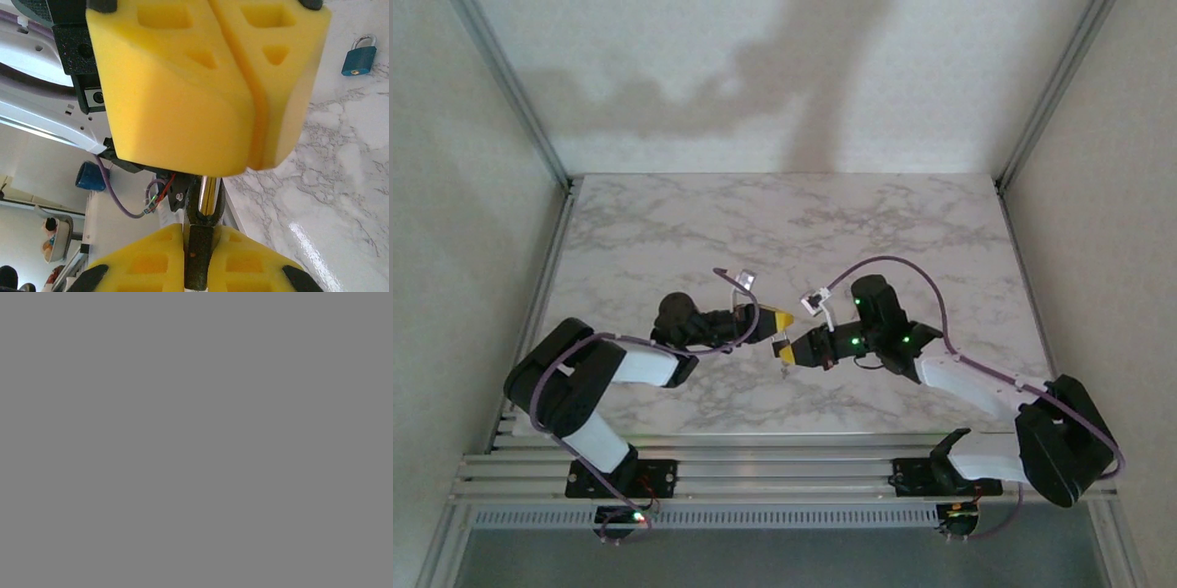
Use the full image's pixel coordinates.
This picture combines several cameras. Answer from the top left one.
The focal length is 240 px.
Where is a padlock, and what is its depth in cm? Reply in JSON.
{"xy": [358, 56], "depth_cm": 23.4}
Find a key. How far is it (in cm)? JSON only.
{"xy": [207, 193], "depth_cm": 7.5}
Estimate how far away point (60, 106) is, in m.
0.325
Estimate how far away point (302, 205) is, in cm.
23.9
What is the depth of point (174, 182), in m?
0.440
